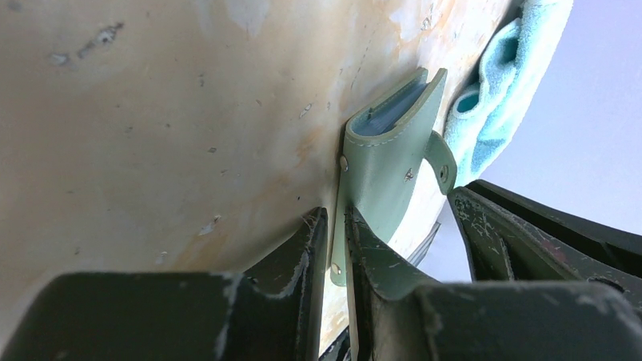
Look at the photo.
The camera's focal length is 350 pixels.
what's the side-to-side gap from the fingers to the card holder at x=388, y=154
A) 2.3cm left
B) 2.3cm right
Answer:
B
How far is the card holder at x=388, y=154 in front of your fingers, counting only the direction they point?
A) 2.8cm
B) 1.4cm
Answer:
B
